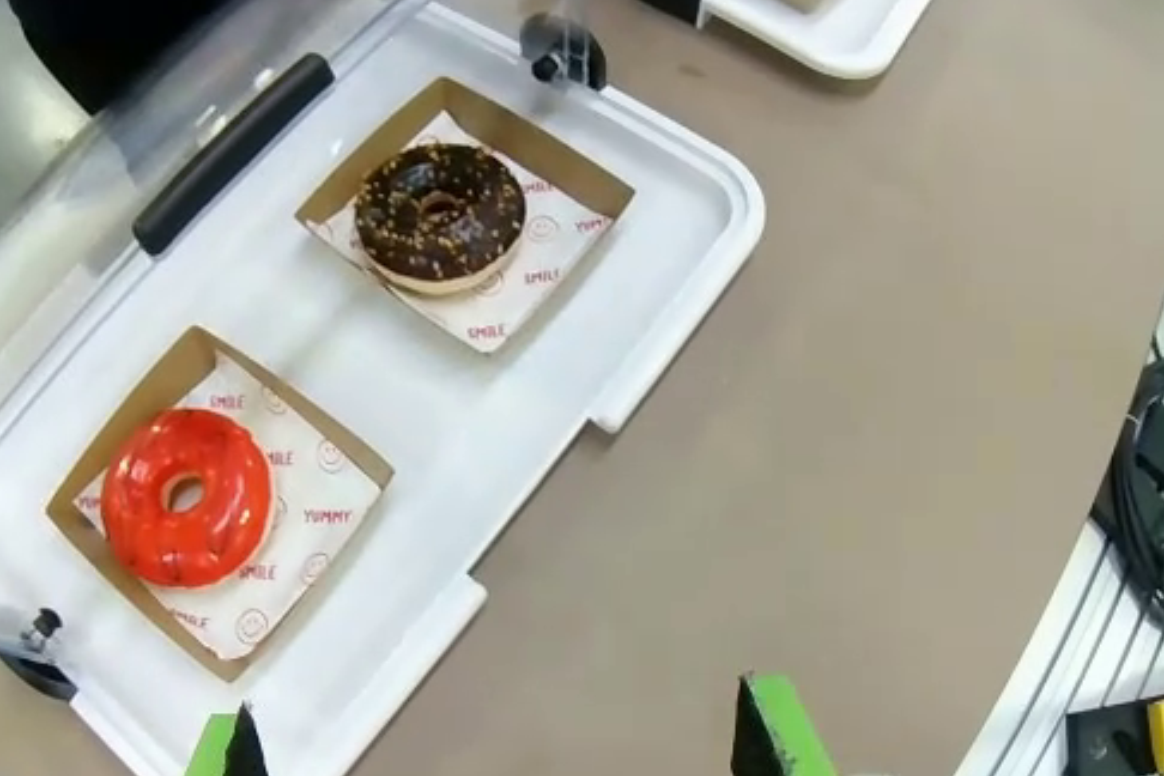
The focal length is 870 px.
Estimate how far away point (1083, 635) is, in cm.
52.9
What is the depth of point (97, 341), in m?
0.477
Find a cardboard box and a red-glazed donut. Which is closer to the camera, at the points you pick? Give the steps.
Cardboard box: at (199, 350), depth: about 45.2 cm
Red-glazed donut: at (199, 544), depth: about 40.3 cm
Depths: 40.3 < 45.2
Closer: red-glazed donut
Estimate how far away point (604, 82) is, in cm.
47.7
